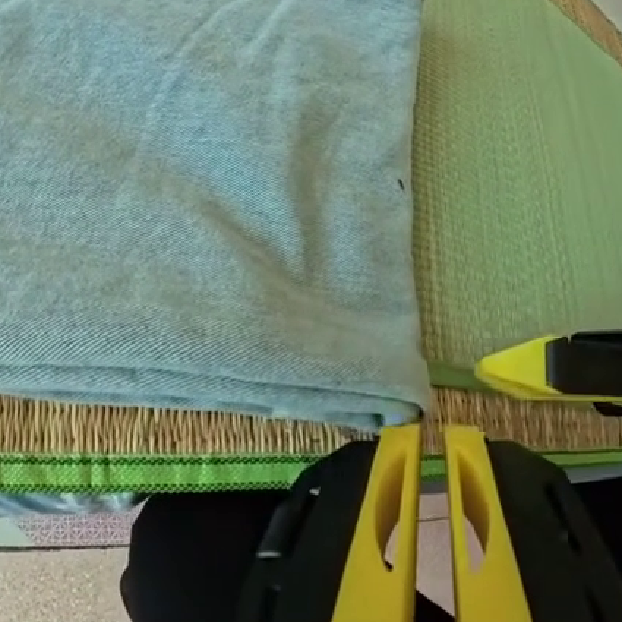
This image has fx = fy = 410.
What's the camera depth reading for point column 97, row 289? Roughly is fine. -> 16 centimetres
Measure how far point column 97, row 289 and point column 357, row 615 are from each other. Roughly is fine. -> 15 centimetres
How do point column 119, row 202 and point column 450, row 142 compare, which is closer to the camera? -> point column 119, row 202
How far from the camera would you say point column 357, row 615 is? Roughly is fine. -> 6 centimetres
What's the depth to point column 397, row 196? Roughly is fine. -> 28 centimetres
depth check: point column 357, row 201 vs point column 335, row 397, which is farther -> point column 357, row 201
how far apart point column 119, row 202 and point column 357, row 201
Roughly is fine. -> 14 centimetres
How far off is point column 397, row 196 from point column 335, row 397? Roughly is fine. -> 15 centimetres
